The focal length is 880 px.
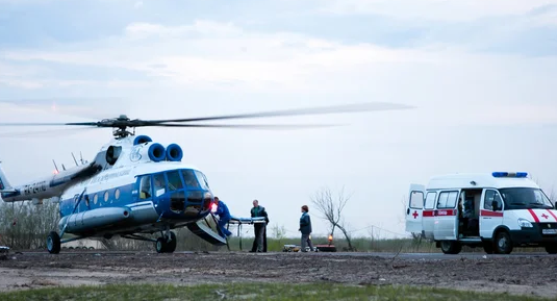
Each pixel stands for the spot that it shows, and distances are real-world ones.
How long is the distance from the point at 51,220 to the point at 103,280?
31.9 metres

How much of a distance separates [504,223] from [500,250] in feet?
2.77

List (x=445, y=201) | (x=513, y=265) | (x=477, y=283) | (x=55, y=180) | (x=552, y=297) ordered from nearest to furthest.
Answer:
1. (x=552, y=297)
2. (x=477, y=283)
3. (x=513, y=265)
4. (x=445, y=201)
5. (x=55, y=180)

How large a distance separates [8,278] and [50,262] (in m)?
5.49

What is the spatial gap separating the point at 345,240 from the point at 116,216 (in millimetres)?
16020

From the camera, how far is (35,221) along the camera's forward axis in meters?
48.1

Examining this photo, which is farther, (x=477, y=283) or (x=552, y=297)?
(x=477, y=283)

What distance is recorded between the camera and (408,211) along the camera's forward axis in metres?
31.0

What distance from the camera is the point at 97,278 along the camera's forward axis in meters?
18.2

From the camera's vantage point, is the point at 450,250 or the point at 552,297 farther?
the point at 450,250

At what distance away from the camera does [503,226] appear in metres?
26.9

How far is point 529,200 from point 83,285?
16187mm

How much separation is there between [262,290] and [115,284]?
383 centimetres

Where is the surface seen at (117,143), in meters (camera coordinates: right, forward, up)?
(-5.86, 32.11, 0.26)

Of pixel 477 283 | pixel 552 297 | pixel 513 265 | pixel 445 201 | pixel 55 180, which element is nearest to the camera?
pixel 552 297

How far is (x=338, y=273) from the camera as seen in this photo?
55.1 feet

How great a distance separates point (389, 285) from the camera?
1269cm

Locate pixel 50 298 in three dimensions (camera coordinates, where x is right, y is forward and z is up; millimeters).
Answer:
(-3660, 14187, -2373)

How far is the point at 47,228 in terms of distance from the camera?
47.9 metres

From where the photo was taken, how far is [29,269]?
2250 cm

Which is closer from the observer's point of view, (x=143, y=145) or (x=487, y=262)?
(x=487, y=262)

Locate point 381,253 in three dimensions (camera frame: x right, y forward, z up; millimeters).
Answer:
(3505, 30046, -3505)

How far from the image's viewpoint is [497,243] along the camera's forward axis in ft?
89.2
